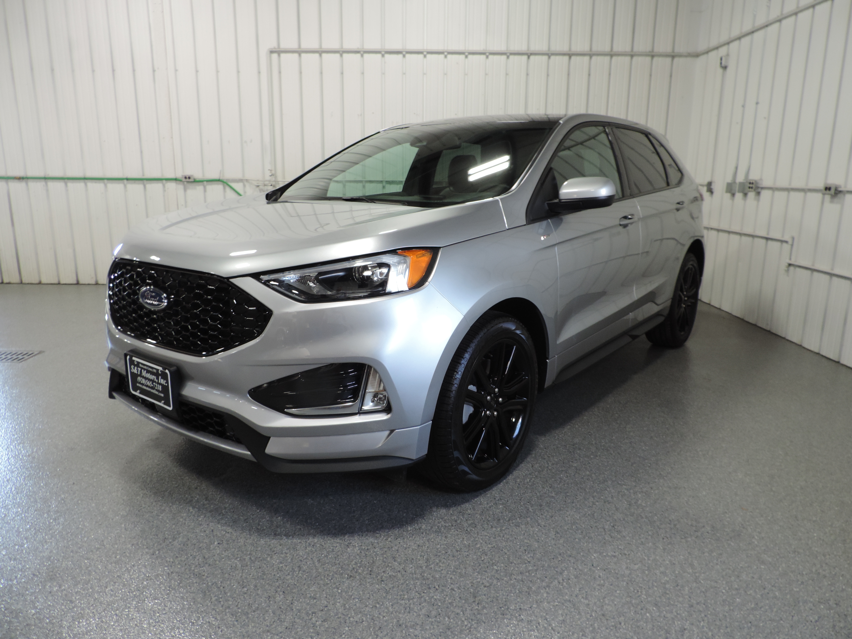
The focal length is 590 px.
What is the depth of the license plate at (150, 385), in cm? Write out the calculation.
Edge pixels: (126, 353), (172, 410)
Actual size ≈ 27.2 cm
Size in the image = sqrt((172 - 126)^2 + (410 - 353)^2) = 73 px
Distance = focal length * actual size / size in the image = 590 * 27.2 / 73 = 219.8 cm
